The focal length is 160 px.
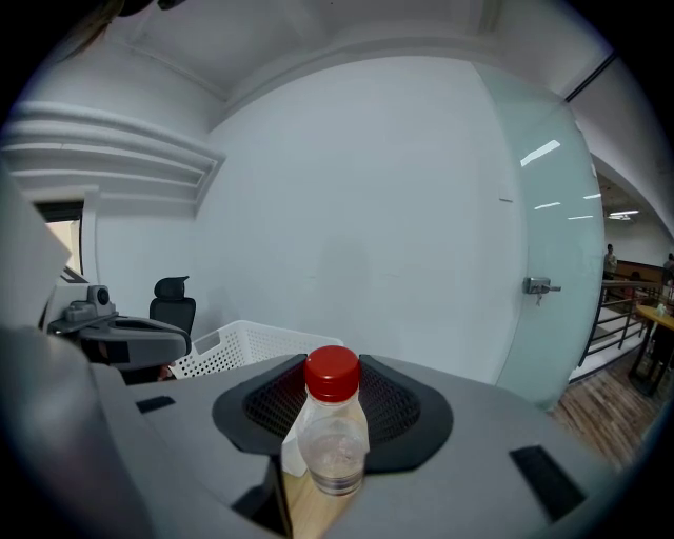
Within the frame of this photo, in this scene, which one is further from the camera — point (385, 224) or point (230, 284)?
point (230, 284)

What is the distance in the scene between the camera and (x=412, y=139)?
613 mm

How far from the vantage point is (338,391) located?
8.1cm

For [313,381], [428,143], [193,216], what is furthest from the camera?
[193,216]

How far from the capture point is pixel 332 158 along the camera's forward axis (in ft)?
2.467

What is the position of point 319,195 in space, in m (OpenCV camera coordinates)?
(-0.087, -0.429, 0.809)

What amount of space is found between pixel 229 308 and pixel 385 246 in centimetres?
129.9

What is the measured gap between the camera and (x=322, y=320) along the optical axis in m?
0.921

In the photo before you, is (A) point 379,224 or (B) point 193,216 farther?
(B) point 193,216

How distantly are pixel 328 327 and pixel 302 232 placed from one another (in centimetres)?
57.6

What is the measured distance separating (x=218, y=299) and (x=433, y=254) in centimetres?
162.7

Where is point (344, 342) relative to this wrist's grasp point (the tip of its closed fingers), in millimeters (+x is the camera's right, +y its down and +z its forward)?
(62, 351, 792)

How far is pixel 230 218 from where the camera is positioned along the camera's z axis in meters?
1.035

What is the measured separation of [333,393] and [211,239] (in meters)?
1.541

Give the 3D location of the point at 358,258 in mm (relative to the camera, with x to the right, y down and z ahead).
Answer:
(117, -81, 802)

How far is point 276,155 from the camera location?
33.17 inches

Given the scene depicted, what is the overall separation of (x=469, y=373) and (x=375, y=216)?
1056mm

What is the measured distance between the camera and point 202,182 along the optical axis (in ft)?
3.613

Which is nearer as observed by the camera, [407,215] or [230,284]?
[407,215]

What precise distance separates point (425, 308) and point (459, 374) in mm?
497

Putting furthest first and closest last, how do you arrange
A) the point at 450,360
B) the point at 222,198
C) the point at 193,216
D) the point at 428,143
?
the point at 193,216, the point at 222,198, the point at 450,360, the point at 428,143

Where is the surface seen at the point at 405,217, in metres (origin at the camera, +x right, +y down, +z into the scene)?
(0.335, -0.271, 0.699)

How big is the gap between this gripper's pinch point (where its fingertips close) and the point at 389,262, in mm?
715

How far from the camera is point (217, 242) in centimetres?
111.8

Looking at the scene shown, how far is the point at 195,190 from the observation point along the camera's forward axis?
114.5 centimetres

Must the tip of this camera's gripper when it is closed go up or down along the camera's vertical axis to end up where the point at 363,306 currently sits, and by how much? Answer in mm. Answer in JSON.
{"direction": "down", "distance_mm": 121}

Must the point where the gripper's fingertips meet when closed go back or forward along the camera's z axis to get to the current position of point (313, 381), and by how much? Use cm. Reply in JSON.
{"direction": "back", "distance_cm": 2.4}
